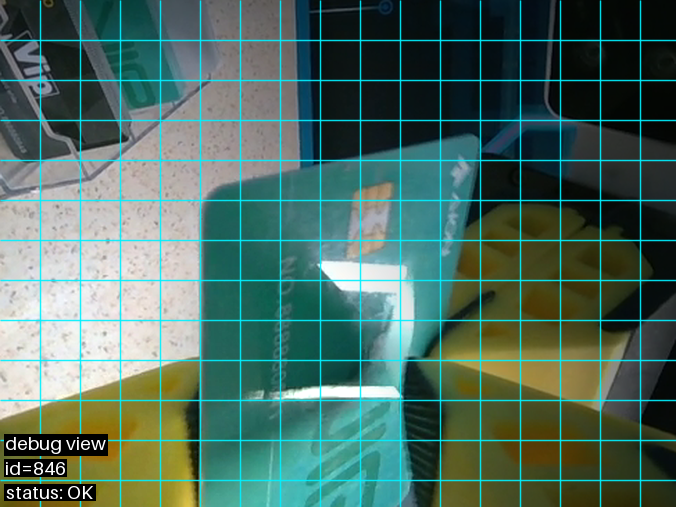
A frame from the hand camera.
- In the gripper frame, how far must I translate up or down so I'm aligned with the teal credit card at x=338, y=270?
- 0.025 m up
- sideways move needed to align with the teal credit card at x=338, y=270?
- 0.003 m right
